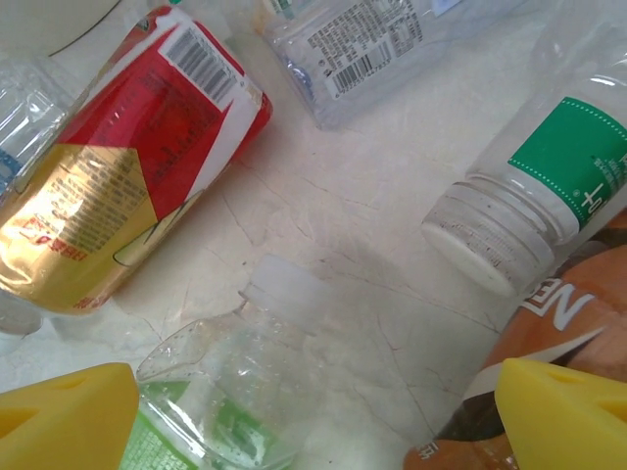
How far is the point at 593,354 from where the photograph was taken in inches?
3.52

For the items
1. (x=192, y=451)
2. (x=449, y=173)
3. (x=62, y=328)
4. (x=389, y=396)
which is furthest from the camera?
(x=62, y=328)

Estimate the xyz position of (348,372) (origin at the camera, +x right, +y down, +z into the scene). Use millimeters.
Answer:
(16, 56, 158)

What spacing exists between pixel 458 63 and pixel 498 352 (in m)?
0.14

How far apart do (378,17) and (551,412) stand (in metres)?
0.14

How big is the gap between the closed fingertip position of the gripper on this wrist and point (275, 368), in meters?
0.07

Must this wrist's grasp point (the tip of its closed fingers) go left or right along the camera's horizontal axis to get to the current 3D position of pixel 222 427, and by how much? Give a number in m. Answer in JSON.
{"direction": "left", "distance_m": 0.029}

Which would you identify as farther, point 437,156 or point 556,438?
point 437,156

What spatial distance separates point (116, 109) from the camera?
5.95 inches

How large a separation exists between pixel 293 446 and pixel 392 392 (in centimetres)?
4.6

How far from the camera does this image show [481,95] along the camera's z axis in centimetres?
17.7

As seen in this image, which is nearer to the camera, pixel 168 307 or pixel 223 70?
pixel 223 70

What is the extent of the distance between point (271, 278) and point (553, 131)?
0.12 m

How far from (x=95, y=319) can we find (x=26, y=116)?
0.19m

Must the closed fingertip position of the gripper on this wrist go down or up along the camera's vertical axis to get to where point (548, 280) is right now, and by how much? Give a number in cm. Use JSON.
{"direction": "up", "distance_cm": 2.2}

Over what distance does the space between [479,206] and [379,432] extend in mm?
93

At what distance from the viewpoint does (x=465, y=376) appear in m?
0.14

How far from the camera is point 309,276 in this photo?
171 millimetres

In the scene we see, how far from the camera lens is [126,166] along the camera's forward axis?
15.7 cm

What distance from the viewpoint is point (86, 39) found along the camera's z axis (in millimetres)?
302

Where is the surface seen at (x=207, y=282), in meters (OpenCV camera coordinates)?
(-0.051, 0.023, 0.194)

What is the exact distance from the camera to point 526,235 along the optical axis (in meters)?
0.12

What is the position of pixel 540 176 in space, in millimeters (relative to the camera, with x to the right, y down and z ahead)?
(70, -18, 115)

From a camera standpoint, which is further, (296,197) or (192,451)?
(296,197)

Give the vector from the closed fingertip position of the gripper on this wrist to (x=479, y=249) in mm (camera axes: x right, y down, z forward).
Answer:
(52, -31, 26)

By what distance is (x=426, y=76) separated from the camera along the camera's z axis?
19.0 centimetres

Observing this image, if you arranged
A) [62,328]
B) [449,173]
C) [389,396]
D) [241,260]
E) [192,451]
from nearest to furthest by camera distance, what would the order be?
1. [192,451]
2. [389,396]
3. [449,173]
4. [241,260]
5. [62,328]
